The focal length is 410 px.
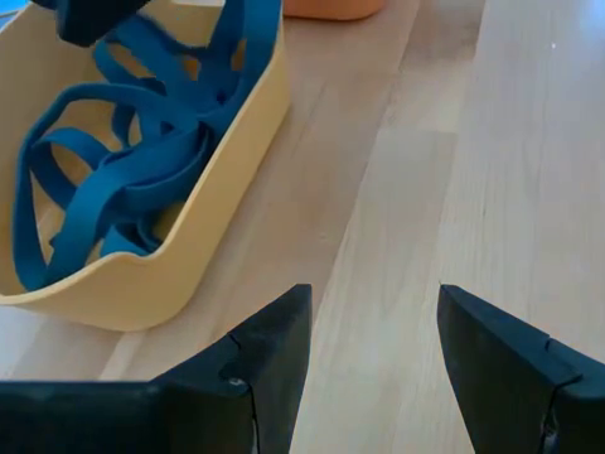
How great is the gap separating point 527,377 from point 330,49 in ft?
0.922

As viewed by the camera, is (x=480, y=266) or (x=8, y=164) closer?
(x=480, y=266)

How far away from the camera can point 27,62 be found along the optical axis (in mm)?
242

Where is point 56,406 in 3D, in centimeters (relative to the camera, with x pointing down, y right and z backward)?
(1.5, -2.1, -3.6)

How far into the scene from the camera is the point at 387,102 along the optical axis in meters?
0.258

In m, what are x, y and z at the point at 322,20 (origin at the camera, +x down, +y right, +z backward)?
(-0.160, 0.016, -0.317)

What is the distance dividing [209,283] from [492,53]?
230 mm

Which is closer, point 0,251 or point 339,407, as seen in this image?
point 339,407

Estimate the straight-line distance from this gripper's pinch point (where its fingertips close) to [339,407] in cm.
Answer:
8.7

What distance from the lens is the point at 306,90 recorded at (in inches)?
11.01

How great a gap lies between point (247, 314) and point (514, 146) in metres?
0.172

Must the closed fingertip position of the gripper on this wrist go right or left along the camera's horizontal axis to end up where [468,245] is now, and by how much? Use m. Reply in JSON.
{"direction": "right", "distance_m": 0.062}

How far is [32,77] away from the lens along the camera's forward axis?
9.63 inches

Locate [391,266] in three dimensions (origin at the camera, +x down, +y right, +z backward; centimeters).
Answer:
(2.0, 4.4, -20.0)

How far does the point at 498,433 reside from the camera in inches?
2.79

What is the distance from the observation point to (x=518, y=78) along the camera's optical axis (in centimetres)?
24.5

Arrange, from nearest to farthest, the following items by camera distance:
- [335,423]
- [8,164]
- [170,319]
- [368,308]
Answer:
[335,423], [368,308], [170,319], [8,164]

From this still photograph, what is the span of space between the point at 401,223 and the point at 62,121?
0.687 ft

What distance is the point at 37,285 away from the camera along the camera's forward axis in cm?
22.0

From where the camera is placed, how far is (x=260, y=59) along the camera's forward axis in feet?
0.716

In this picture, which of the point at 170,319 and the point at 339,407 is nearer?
the point at 339,407

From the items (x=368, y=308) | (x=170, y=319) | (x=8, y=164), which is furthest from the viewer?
(x=8, y=164)

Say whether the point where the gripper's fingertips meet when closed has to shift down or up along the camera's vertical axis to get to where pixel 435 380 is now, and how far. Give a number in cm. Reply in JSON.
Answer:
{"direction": "down", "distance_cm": 4.6}

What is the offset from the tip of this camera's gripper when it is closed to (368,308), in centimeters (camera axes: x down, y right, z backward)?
(1.9, 1.1, -8.4)

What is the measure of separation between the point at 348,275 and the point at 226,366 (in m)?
0.145

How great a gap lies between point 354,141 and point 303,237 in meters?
0.070

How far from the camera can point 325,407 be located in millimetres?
174
